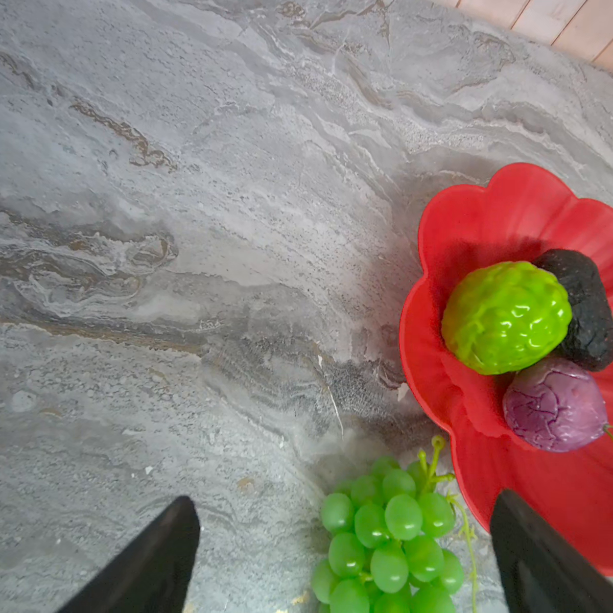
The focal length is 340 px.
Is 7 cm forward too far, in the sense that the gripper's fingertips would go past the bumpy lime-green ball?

nope

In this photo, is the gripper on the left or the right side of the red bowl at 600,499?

left

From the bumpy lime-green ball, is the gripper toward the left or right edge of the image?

left

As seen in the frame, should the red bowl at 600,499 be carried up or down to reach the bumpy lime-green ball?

up

